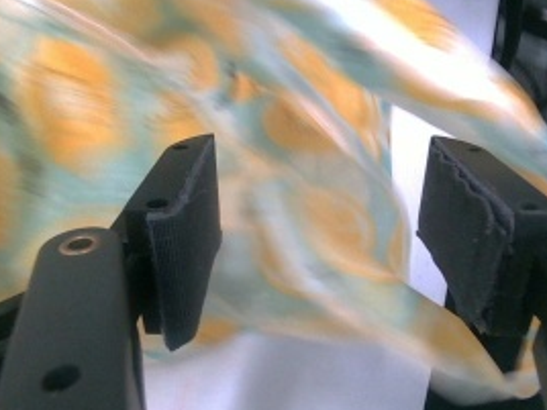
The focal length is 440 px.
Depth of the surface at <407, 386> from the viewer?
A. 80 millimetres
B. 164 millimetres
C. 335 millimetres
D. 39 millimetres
B
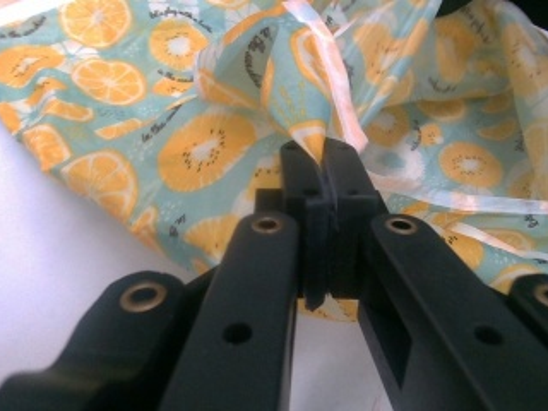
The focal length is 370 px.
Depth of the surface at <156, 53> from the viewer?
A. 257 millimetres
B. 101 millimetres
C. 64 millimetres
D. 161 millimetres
A
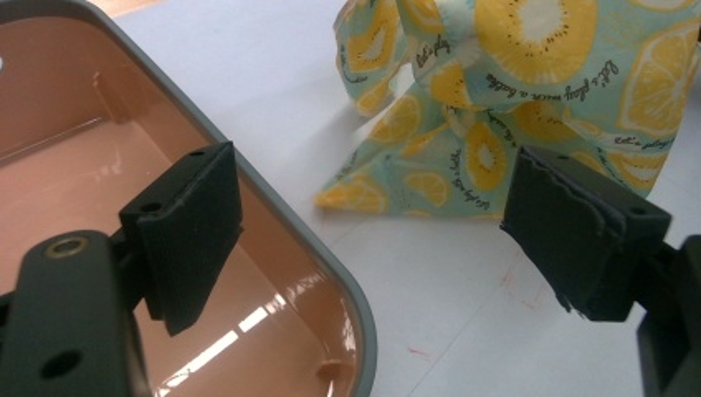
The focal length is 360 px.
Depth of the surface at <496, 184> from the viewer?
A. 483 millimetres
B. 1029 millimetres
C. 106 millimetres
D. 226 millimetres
D
